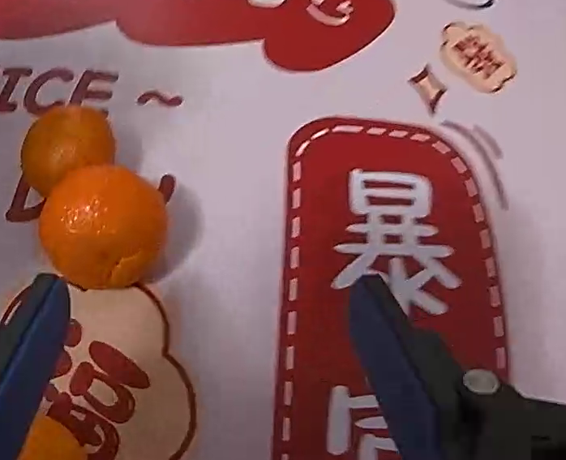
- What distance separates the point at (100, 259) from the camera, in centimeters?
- 15.3 centimeters
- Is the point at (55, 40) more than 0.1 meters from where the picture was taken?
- yes
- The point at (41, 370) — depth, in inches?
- 3.7 inches
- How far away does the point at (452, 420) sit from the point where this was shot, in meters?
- 0.079 meters
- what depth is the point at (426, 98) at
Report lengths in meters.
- 0.243 meters
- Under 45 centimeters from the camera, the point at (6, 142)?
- yes
